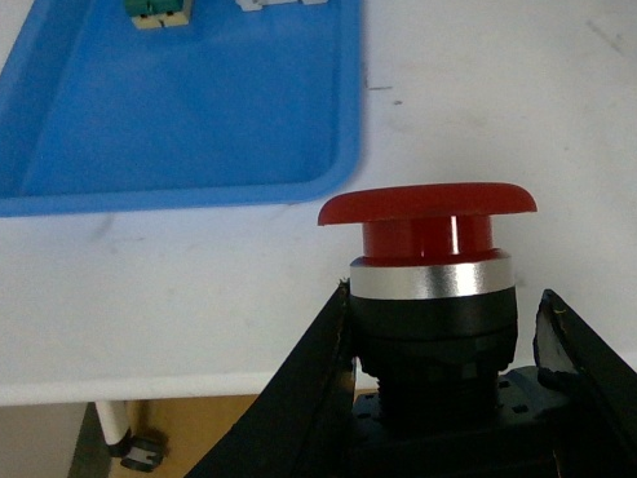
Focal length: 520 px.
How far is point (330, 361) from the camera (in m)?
0.076
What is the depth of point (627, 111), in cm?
36.6
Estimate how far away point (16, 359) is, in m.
0.304
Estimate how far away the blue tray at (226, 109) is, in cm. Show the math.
Physical size ≈ 27.1 cm
Edge pixels: (9, 58), (358, 41)
Apparent size = sqrt((358 - 9)^2 + (58 - 41)^2) = 349 px
Depth = focal length * physical size / apparent size = 520 * 27.1 / 349 = 40.4 cm
